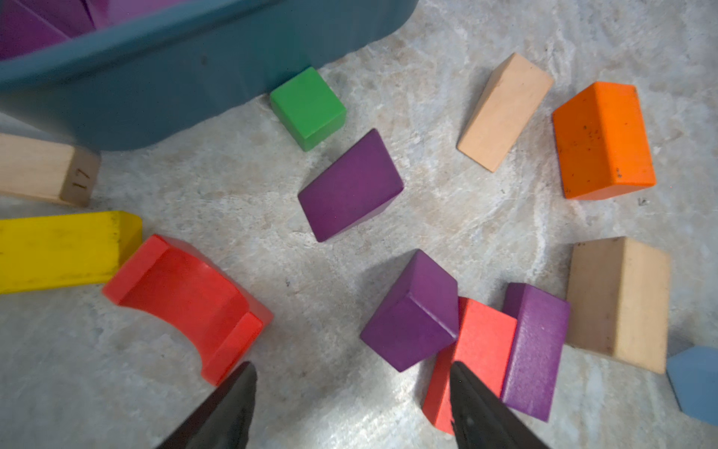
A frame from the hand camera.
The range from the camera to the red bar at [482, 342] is 0.13 meters.
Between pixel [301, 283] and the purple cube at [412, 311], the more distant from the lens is pixel [301, 283].
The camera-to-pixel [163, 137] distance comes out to 0.13 meters.
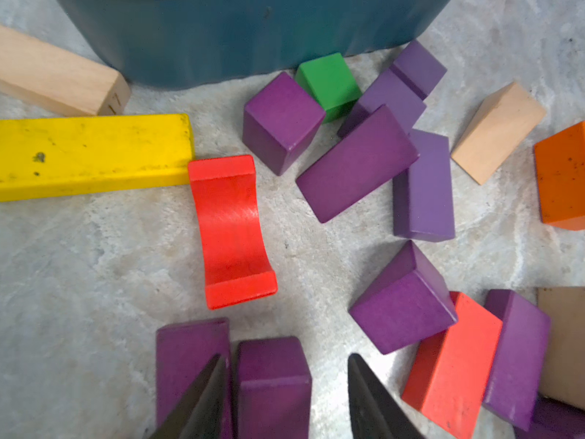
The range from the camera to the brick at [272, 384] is 0.09 meters.
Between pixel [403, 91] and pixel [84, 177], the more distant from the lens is pixel [403, 91].
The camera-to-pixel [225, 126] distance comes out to 0.14 meters.
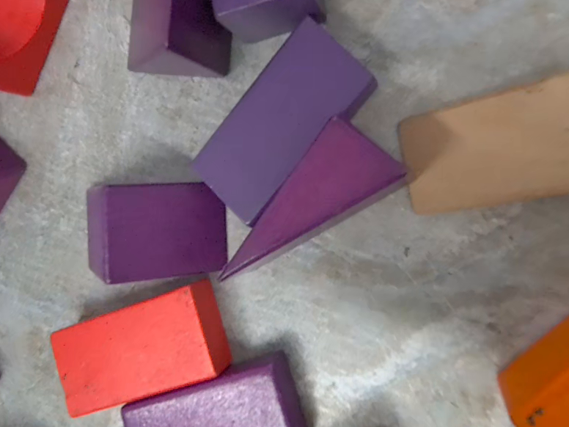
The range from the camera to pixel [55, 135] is 0.20 meters.
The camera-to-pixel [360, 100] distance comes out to 0.15 meters.
